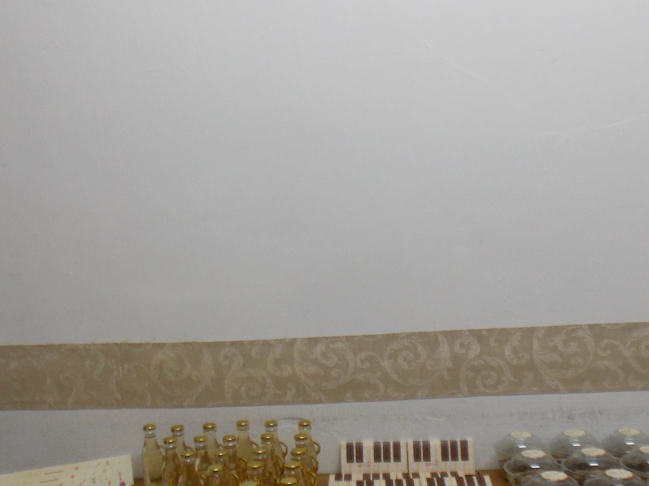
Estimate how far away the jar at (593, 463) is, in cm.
157.5
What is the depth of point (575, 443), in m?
1.68
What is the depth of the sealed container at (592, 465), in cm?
157.5
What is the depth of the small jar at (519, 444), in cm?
172.5
